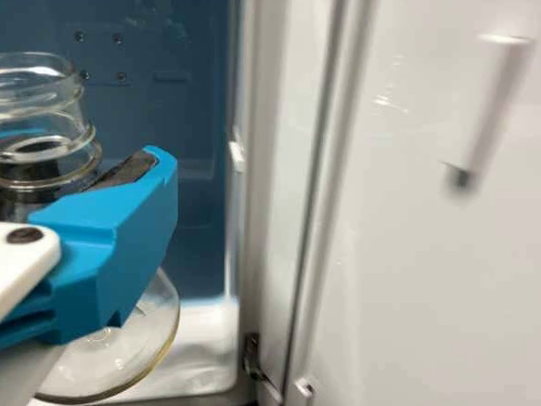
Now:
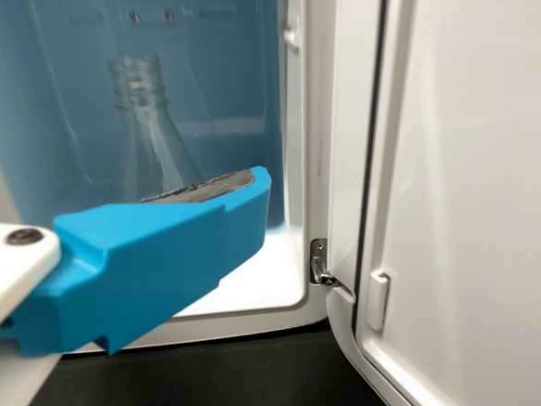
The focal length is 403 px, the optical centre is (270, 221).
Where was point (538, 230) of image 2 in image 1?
[434, 394]
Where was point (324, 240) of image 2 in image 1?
[256, 335]
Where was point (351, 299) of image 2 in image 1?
[278, 397]
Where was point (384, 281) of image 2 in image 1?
[309, 394]
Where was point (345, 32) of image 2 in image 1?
[282, 166]
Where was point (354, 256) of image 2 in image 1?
[283, 356]
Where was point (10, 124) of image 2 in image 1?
out of view
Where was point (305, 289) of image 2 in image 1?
[237, 375]
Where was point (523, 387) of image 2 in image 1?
out of view
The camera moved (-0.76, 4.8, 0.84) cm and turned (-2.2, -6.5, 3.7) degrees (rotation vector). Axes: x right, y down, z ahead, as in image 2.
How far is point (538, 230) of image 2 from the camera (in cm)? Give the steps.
In image 1: (434, 394)
Lens distortion: small
With the camera's turn undone = (434, 394) rotated by (2.2, 6.5, -3.7) degrees = (498, 372)
Shift in y = 372 - 230 = 142 px
Pixels from centre = 372 - 221 = 151 px
Depth = (focal length · move down - pixels from centre · move ahead) / shift = (403 · 4.8 - 151 · 0.84) / 142 = (1934.4 - 126.84) / 142 = 1807.56 / 142 = 12.7 cm
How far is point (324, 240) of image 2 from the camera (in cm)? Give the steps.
In image 1: (256, 335)
Lens distortion: small
With the camera's turn undone = (256, 335) rotated by (2.2, 6.5, -3.7) degrees = (309, 318)
Shift in y = 318 - 240 = 78 px
Pixels from centre = 318 - 221 = 97 px
Depth = (focal length · move down - pixels from centre · move ahead) / shift = (403 · 4.8 - 97 · 0.84) / 78 = (1934.4 - 81.48) / 78 = 1852.92 / 78 = 23.8 cm
